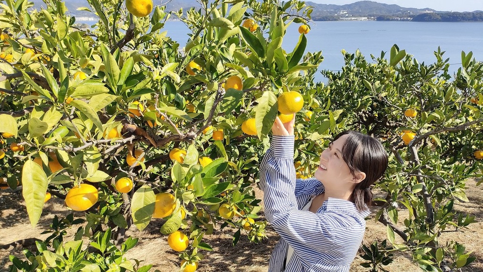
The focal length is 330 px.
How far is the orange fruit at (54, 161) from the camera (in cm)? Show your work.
Opposite edges: (49, 152), (59, 170)
Actual span: about 6.9 cm
Apparent span = sqrt((59 - 49)^2 + (170 - 152)^2) = 21 px
Distance = focal length * actual span / apparent span = 330 * 6.9 / 21 = 108.4 cm
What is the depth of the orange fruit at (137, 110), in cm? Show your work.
Opposite edges: (129, 108), (141, 115)
Actual span: about 5.3 cm
Apparent span = sqrt((141 - 129)^2 + (115 - 108)^2) = 14 px
Distance = focal length * actual span / apparent span = 330 * 5.3 / 14 = 124.9 cm
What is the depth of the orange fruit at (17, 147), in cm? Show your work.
Opposite edges: (10, 147), (23, 145)
Actual span: about 6.1 cm
Apparent span = sqrt((23 - 10)^2 + (147 - 145)^2) = 13 px
Distance = focal length * actual span / apparent span = 330 * 6.1 / 13 = 154.8 cm
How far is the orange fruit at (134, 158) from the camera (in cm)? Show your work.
Opposite edges: (126, 158), (144, 158)
Actual span: about 7.6 cm
Apparent span = 144 - 126 = 18 px
Distance = focal length * actual span / apparent span = 330 * 7.6 / 18 = 139.3 cm
